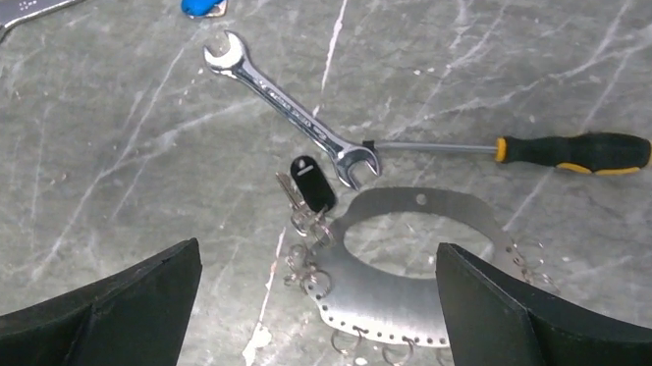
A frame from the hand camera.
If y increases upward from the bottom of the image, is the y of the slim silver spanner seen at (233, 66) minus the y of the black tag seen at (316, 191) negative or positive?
Positive.
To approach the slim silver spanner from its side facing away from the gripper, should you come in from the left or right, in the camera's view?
Left.
